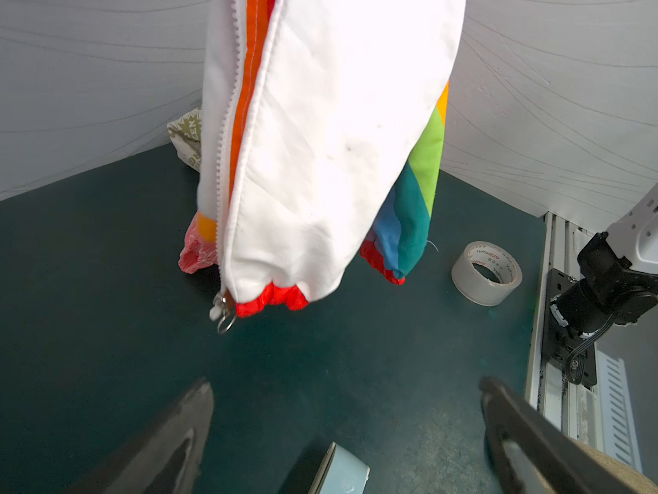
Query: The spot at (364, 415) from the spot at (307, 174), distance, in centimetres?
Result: 26.9 centimetres.
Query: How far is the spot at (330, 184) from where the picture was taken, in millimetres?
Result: 161 millimetres.
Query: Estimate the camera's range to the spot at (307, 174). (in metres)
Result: 0.151 metres.
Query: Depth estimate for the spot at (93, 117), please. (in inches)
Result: 18.0 inches.
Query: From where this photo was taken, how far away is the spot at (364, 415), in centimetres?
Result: 30.8 centimetres.
